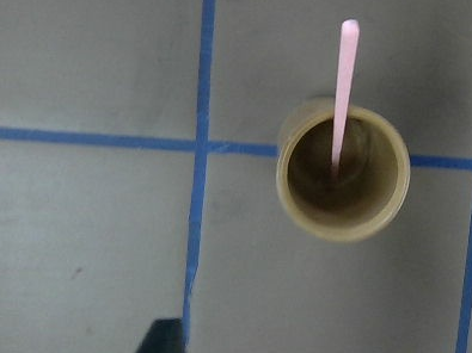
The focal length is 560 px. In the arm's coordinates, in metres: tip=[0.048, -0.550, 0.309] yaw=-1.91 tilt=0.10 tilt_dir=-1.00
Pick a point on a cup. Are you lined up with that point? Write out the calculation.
Cup: pixel (347, 209)
Going straight down, the gripper lands at: (308, 199)
Offset right in the picture ≈ 0.027 m
Offset up in the picture ≈ -0.008 m
Picture right, in the arm's axes = (cos(yaw), sin(yaw)) = (cos(-1.91), sin(-1.91)) = (-0.333, -0.943)
Picture up, in the arm's axes = (-sin(yaw), cos(yaw)) = (0.943, -0.333)
Move = offset right × picture right + offset up × picture up = 0.027 × (-0.333, -0.943) + (-0.008) × (0.943, -0.333) = (-0.017, -0.023) m
Target = tip + move = (0.048, -0.550) + (-0.017, -0.023) = (0.031, -0.573) m
Distance to move = √((-0.017)² + (-0.023)²) = 0.029 m
Lined up (within 0.02 m)? 0.029 ≥ 0.02, so no
